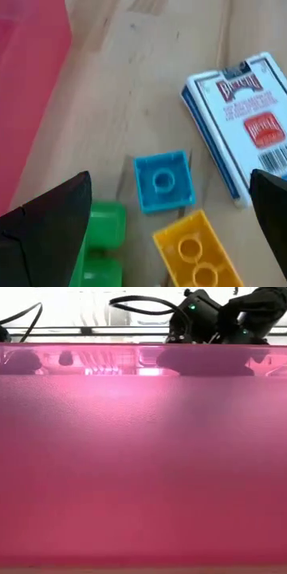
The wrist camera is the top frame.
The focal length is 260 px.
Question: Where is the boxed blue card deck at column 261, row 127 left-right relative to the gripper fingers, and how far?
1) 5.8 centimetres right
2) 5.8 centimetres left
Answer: 1)

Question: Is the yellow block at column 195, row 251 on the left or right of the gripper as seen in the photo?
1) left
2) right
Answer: 2)

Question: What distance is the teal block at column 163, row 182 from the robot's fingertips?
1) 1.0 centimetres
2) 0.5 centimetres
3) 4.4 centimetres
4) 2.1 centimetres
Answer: 3)

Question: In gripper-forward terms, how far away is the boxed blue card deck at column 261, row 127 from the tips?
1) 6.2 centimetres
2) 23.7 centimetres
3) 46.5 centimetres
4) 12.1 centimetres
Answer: 1)

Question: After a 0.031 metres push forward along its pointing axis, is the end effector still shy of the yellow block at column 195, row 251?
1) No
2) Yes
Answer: 1)

